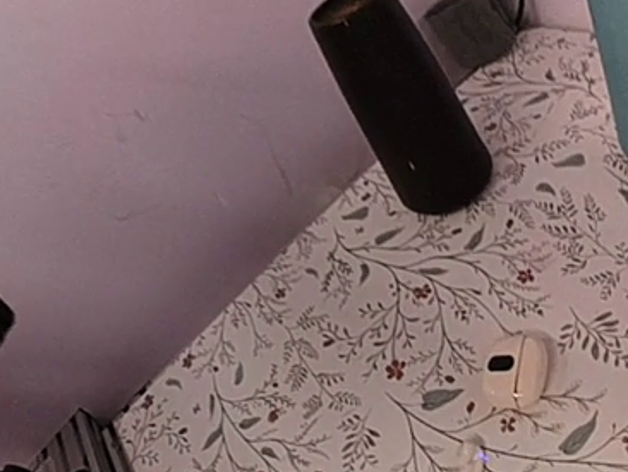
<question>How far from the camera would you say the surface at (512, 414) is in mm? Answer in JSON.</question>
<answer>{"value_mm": 366}</answer>
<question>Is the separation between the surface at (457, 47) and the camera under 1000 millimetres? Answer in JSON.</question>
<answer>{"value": true}</answer>
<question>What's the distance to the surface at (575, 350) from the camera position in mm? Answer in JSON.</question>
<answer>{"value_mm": 371}</answer>
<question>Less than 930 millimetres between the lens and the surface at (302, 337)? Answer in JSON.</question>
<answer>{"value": true}</answer>
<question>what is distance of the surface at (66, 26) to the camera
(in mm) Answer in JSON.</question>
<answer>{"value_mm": 526}</answer>
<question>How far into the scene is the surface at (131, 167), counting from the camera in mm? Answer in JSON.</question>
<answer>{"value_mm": 607}</answer>
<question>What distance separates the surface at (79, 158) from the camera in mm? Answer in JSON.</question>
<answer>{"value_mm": 576}</answer>
